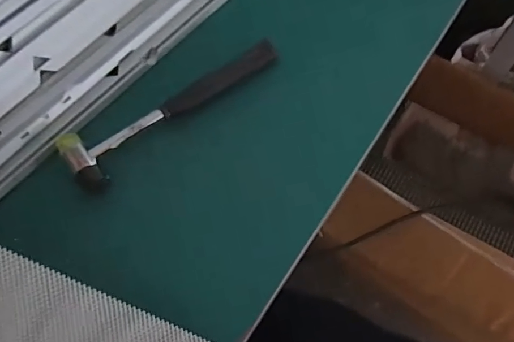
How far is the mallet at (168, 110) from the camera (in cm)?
43.0
